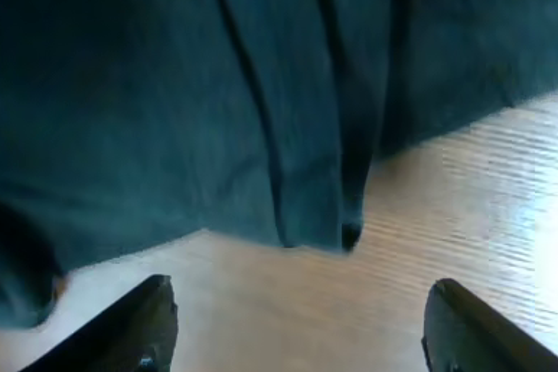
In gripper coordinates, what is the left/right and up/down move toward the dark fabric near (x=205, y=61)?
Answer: The alignment correction needed for the dark fabric near (x=205, y=61) in the gripper's frame is 2.2 centimetres left and 4.0 centimetres up.
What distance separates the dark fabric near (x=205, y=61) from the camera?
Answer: Measured from the camera, the dark fabric near (x=205, y=61) is 11.0 centimetres away.
